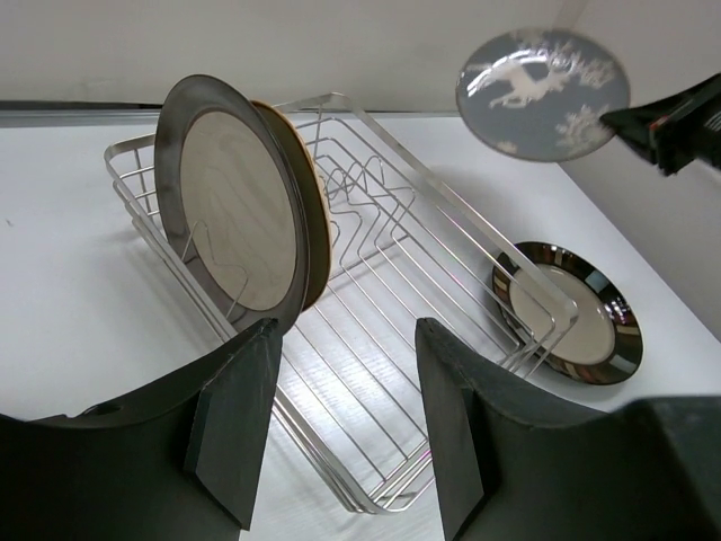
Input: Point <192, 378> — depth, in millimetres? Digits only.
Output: 92
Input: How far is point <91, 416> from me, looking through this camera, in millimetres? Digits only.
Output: 68
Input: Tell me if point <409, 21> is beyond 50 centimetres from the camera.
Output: Yes
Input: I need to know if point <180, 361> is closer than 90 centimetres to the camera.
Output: Yes
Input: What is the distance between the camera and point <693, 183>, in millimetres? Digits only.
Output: 705
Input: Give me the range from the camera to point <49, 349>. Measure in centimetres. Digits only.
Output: 38.1
